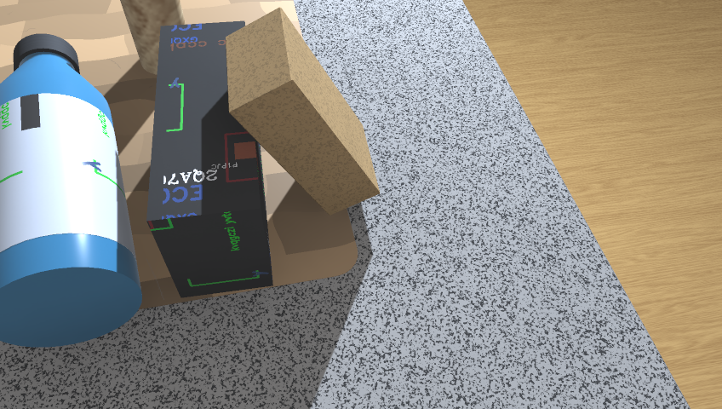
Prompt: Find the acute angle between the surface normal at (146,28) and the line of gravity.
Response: 90°

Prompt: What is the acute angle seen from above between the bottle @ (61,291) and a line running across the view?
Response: 68°

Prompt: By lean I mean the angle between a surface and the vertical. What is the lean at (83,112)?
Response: 44°

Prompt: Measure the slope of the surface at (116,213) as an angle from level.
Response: 67°

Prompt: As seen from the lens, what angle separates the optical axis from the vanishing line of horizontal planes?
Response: 52°

